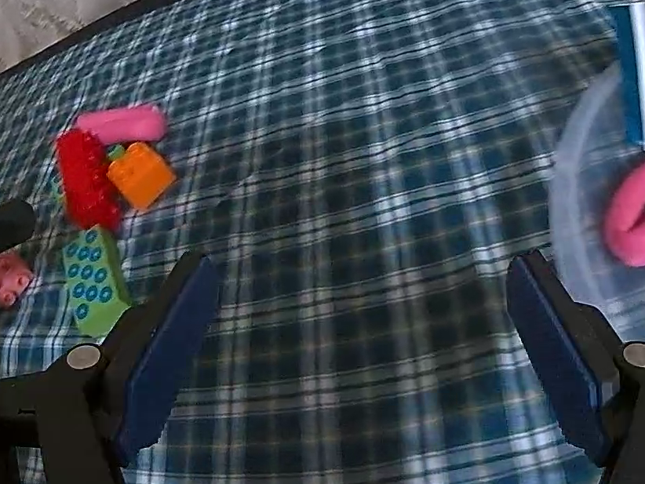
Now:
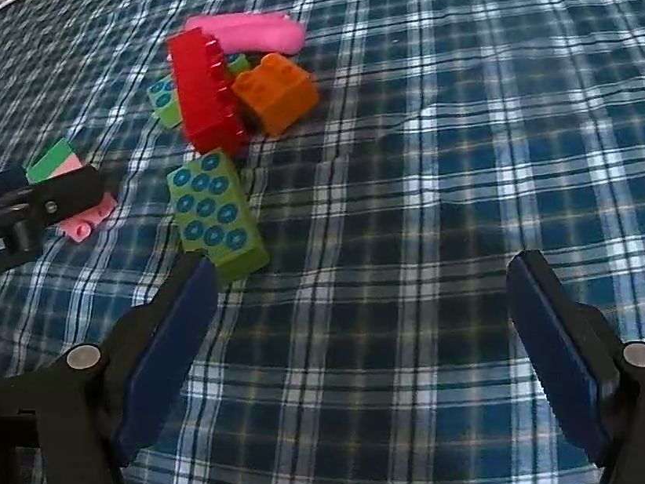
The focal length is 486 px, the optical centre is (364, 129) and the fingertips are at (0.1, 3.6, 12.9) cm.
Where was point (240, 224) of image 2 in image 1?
[109, 283]
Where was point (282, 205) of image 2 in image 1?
[145, 266]
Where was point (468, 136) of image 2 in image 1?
[280, 196]
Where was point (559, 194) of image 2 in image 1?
[349, 237]
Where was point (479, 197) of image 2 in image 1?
[284, 246]
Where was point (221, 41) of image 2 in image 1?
[99, 135]
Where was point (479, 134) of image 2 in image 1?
[289, 193]
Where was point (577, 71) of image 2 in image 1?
[381, 125]
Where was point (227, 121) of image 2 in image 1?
[100, 202]
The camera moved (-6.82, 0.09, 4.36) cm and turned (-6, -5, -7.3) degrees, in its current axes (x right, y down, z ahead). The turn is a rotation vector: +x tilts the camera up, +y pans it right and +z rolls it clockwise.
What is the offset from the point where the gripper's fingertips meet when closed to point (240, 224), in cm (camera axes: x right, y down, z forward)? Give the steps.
In image 1: (109, 283)
Lens distortion: too large to triangulate
Depth by eye: about 18.4 cm
Right of the camera: about -4.9 cm
Down from the camera: about 3.7 cm
From the fingertips = (right, down, depth) - fingertips = (-4.9, 3.7, 18.4) - (0.1, 3.6, 12.9) = (-5.0, 0.1, 5.5) cm
Is that point where the fingertips would close? no
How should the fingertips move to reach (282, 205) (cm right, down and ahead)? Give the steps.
In image 1: (145, 266)
Lens distortion: too large to triangulate
Depth by eye: about 20.4 cm
Right of the camera = (x - centre x) * depth / focal length = (282 - 364) * 20.4 / 486 = -3.4 cm
Down from the camera = (y - centre y) * depth / focal length = (205 - 129) * 20.4 / 486 = 3.2 cm
From the fingertips = (right, down, depth) - fingertips = (-3.4, 3.2, 20.4) - (0.1, 3.6, 12.9) = (-3.5, -0.4, 7.5) cm
Is that point where the fingertips would close? no
